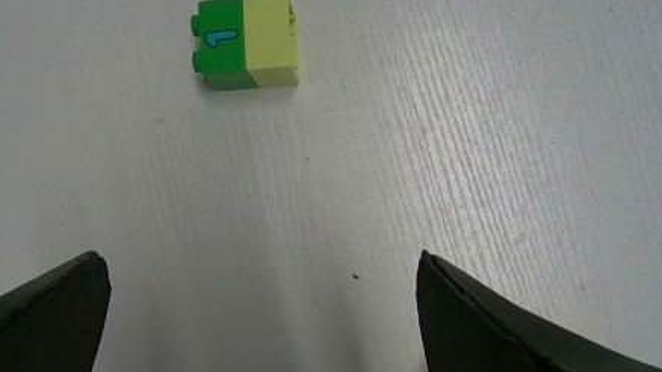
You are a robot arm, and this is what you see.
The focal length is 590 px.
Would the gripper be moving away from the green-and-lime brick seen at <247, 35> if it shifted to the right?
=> yes
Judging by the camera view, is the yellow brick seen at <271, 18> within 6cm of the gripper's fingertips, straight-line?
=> no
